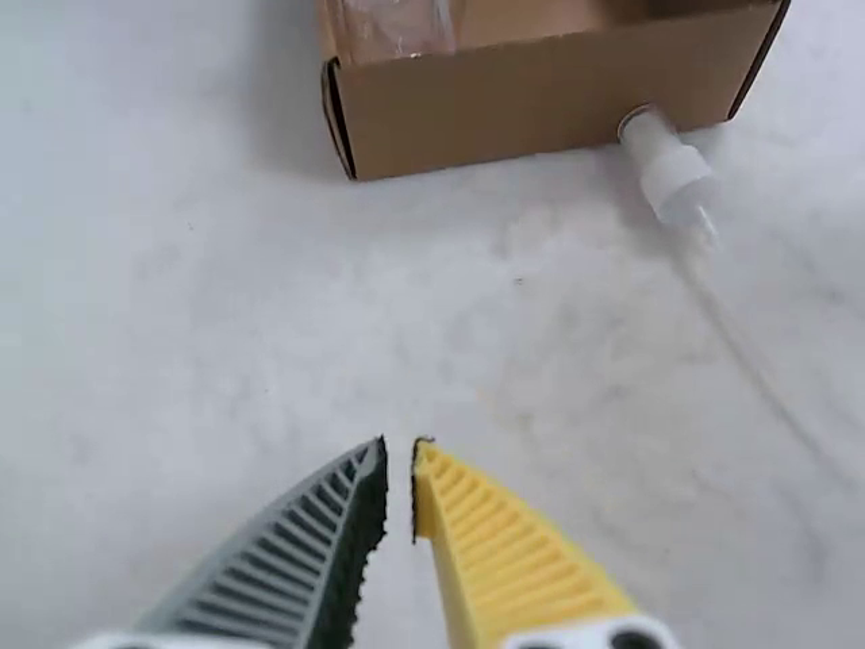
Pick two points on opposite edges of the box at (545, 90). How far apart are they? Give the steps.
True size ≈ 16.1 cm
Edge pixels: (320, 90), (749, 90)
Size in the image = 749 - 320 = 429 px
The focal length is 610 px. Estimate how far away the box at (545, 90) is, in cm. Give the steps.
Distance = focal length × true size / size in the image = 610 × 16.1 / 429 = 22.9 cm
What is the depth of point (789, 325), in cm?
19.8
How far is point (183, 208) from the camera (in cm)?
23.9
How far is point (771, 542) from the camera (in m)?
0.168
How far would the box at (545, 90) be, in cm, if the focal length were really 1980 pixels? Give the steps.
Distance = focal length × true size / size in the image = 1980 × 16.1 / 429 = 74.3 cm
